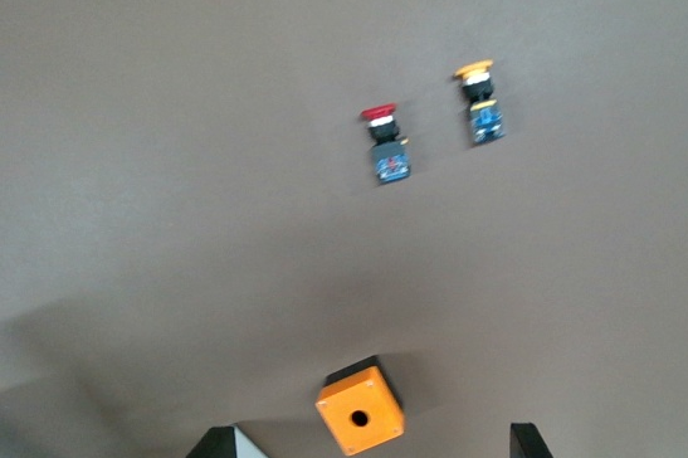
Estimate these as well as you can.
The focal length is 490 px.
Moving the gripper 30 cm ahead, are its fingertips carried past the red-capped button? Yes or no?
=> no
Which side should the gripper move toward to increase its distance from the orange box at x=360, y=407?
=> right
In image coordinates, must the red-capped button move up or down to reach the orange box at x=360, y=407?
=> down
